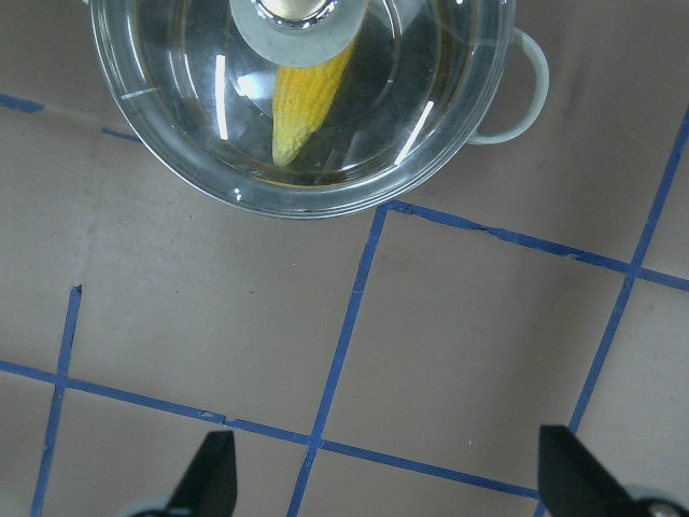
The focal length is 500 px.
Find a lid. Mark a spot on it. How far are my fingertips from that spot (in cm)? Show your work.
Where the fingertips would meet: at (383, 438), depth: about 16.0 cm
Lid: at (194, 120), depth: about 33.6 cm
Forward = object depth - fingertip depth = 33.6 - 16.0 = 17.6 cm
Right of the fingertips: about -11.4 cm
Down from the fingertips: about -15.1 cm
Total distance = sqrt(forward^2 + right^2 + down^2) = sqrt(17.6^2 + (-11.4)^2 + (-15.1)^2) = 25.8 cm
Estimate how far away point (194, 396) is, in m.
0.472
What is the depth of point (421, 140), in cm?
31.2
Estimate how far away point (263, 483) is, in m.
0.489
